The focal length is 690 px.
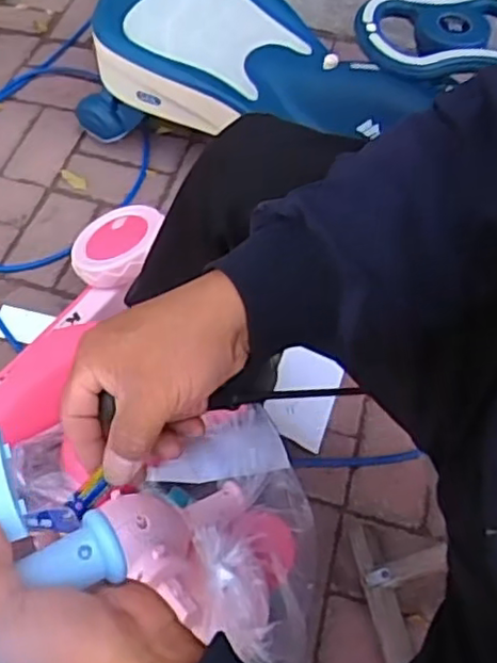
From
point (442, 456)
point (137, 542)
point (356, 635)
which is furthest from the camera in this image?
point (356, 635)

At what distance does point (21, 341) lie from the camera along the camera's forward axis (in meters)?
1.021

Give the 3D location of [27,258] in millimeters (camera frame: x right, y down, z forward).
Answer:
(-360, -119, 1091)

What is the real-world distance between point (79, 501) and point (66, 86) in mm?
1117

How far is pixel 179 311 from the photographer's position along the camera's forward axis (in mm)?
390

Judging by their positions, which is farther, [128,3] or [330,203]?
[128,3]

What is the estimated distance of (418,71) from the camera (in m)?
0.822

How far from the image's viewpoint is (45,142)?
1242 millimetres

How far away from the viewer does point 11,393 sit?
33.48 inches

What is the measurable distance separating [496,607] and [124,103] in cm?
94.6

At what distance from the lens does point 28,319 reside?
1.027 metres

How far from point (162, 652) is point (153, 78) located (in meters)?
0.883

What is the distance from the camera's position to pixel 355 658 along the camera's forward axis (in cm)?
82.7

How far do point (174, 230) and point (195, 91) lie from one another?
443 mm

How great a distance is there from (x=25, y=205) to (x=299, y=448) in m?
0.623

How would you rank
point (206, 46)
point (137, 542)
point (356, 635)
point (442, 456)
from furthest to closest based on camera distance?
point (206, 46) > point (356, 635) > point (137, 542) > point (442, 456)

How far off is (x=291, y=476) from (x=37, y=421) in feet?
1.065

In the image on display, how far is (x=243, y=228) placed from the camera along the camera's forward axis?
543 millimetres

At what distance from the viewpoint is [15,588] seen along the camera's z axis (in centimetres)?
32.7

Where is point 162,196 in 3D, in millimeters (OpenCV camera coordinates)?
(-152, -239, 1194)

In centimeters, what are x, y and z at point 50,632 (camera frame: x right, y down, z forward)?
(-8.9, 13.4, 31.4)

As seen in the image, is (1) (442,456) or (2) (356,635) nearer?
(1) (442,456)
